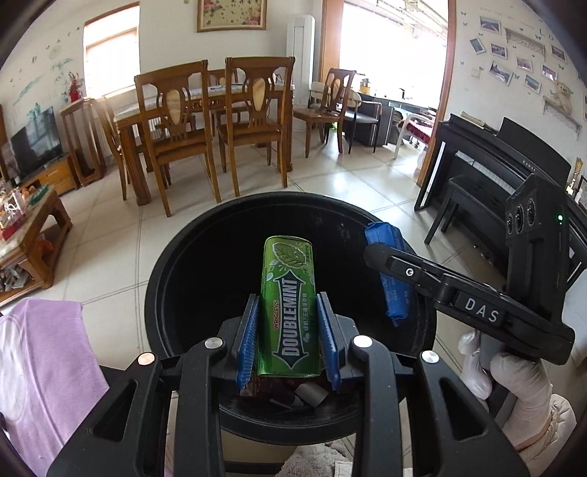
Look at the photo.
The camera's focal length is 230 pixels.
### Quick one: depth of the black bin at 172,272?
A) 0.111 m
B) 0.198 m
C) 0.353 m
B

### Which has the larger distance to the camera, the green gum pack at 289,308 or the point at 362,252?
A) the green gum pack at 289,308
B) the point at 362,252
B

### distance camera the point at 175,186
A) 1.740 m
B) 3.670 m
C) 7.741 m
A

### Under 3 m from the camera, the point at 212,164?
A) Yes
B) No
A

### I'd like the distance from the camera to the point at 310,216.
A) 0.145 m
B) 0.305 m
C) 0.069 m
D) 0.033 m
B

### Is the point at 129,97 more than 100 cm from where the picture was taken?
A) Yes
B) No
A

